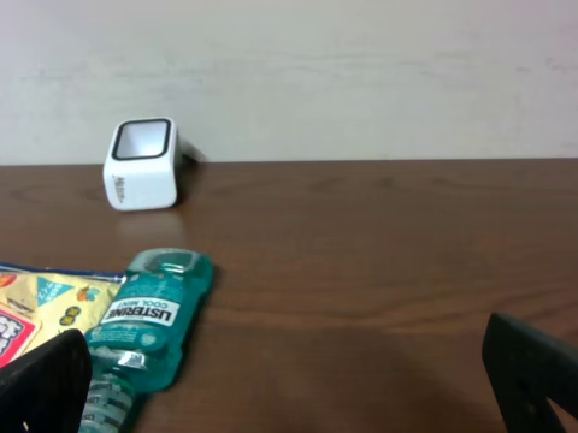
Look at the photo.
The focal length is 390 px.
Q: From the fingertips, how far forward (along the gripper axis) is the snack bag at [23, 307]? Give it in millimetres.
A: 172 millimetres
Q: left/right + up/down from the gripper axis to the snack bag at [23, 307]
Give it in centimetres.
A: Left by 19.8 centimetres, then down by 12.0 centimetres
